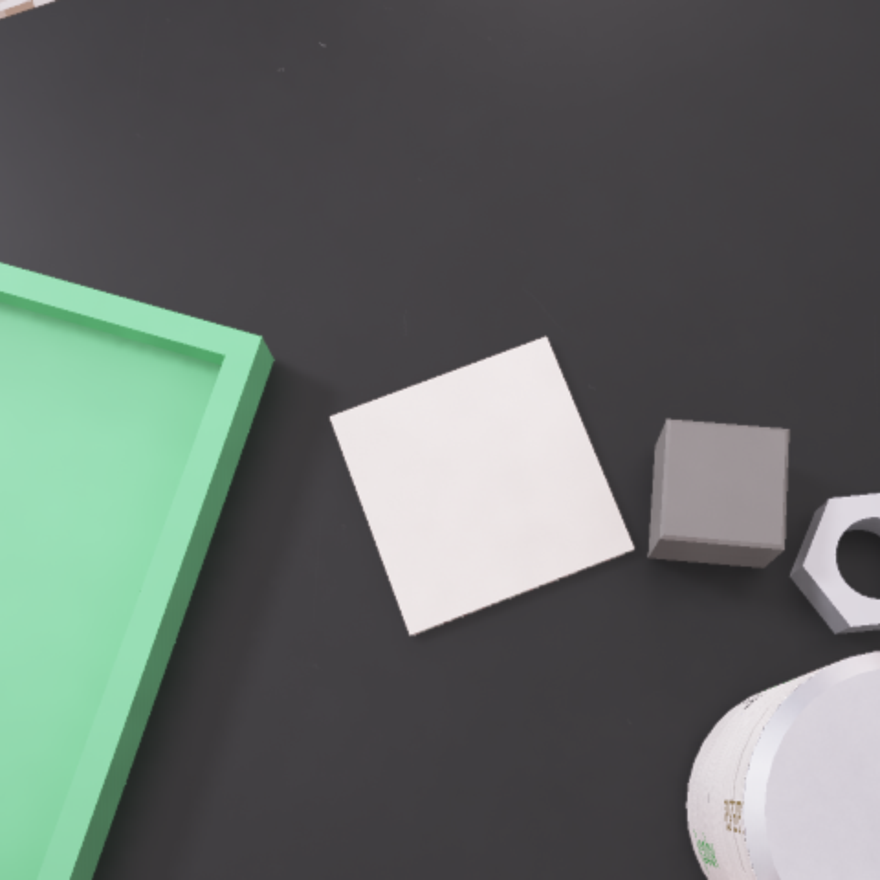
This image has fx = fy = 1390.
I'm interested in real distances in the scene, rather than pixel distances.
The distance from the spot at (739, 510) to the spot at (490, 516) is 7.9 cm.
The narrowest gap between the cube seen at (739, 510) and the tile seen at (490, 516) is 0.5 cm.
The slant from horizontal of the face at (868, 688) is 0 degrees.
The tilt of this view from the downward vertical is 14 degrees.
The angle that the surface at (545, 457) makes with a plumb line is 90 degrees.
